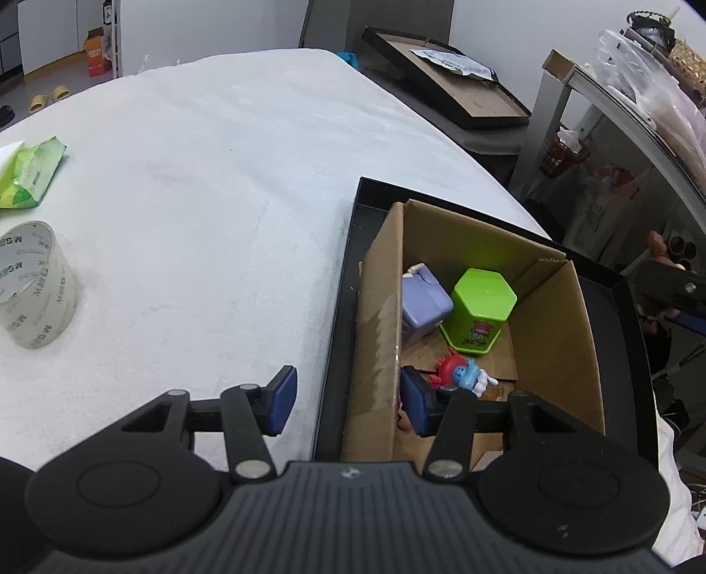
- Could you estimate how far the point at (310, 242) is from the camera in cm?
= 27.4
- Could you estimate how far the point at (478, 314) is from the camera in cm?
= 20.9
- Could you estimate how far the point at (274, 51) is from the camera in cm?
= 50.9
